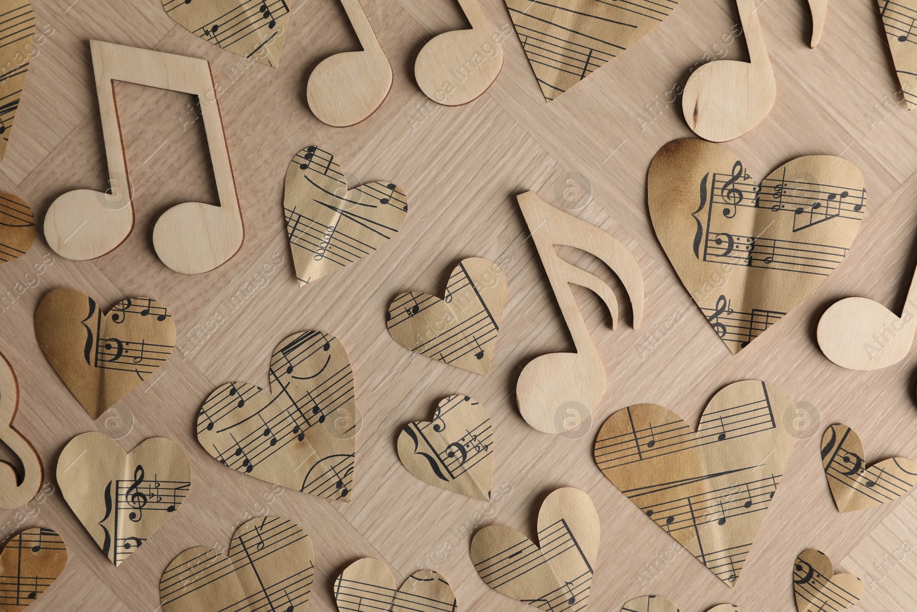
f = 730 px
Please work out how wide the tan paper heart at (751, 230) is.
(a) 0.16 m (b) 0.07 m (c) 0.11 m
(b)
